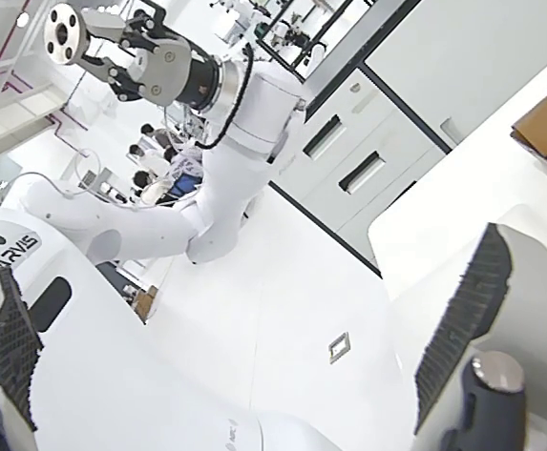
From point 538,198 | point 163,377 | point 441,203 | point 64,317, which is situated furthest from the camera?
point 441,203

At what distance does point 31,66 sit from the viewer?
575.8 centimetres

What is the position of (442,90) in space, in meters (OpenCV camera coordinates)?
(0.365, -0.299, 1.047)

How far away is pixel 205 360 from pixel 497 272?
10.963ft

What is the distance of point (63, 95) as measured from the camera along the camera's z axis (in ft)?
18.854

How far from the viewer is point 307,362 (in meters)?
2.207

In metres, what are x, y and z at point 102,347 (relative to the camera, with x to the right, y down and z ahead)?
(-0.164, 0.115, 0.413)

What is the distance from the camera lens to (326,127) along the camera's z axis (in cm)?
107.9

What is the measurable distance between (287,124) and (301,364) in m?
1.848

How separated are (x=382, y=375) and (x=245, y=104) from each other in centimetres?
138.0

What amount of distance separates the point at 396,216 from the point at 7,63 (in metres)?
6.204

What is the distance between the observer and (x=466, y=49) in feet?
3.322

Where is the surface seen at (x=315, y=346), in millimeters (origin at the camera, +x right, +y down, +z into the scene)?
(171, 607, 2236)

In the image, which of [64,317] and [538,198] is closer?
[64,317]

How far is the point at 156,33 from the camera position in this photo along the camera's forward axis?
48.7 centimetres

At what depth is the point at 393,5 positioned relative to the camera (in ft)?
3.344

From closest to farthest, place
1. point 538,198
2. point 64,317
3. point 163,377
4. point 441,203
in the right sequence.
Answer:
point 64,317 → point 163,377 → point 538,198 → point 441,203

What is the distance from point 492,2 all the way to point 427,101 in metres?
0.235

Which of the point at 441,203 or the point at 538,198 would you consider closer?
the point at 538,198

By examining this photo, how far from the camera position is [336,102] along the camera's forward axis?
1051mm

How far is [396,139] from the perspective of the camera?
1094mm

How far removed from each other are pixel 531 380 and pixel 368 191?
3.631 feet

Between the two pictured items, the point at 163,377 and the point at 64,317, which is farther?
the point at 163,377
